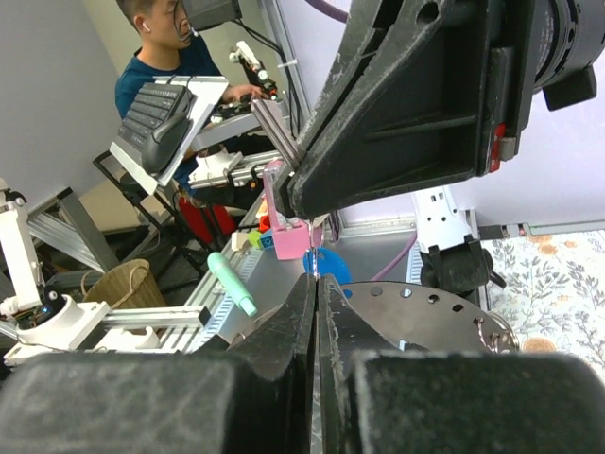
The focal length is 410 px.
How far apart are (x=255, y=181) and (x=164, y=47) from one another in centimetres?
68.0

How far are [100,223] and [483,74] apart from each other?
11.010 ft

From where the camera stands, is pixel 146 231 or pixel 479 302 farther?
pixel 146 231

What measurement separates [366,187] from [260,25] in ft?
2.330

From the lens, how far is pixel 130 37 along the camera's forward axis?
91.63 inches

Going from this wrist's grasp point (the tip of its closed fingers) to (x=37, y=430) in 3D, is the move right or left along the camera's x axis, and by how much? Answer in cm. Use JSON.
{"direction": "left", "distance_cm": 2.5}

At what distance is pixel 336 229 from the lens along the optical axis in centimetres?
91.4

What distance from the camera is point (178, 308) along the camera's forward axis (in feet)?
2.725

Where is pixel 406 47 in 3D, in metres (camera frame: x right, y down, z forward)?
(0.035, -0.060, 0.136)

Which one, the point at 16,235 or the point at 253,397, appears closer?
the point at 253,397

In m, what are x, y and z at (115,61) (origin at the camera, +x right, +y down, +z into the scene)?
(-1.090, -0.971, 2.435)

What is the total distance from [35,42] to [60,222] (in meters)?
0.893

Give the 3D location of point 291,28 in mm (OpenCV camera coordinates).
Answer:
(-19, -355, 736)

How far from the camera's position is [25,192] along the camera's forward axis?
1.923 metres

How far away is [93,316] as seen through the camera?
86.3 cm

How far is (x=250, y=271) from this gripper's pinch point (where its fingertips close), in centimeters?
76.4

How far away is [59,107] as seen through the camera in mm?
2094

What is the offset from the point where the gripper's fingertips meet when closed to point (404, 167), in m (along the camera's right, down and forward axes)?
(0.034, -0.043, 0.011)

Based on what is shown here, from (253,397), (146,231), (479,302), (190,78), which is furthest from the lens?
(146,231)

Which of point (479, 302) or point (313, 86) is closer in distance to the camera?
point (479, 302)

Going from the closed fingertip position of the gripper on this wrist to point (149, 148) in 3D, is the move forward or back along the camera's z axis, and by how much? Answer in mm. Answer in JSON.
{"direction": "forward", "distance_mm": 453}

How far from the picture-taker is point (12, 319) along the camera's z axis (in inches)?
32.05

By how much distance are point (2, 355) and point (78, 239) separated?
2.216 ft

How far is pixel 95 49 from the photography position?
7.576 feet

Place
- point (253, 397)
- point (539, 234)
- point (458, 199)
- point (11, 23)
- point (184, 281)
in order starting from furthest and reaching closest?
point (184, 281) → point (11, 23) → point (458, 199) → point (539, 234) → point (253, 397)

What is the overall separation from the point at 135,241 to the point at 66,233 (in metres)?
0.567

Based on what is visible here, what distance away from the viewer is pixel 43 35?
2045 millimetres
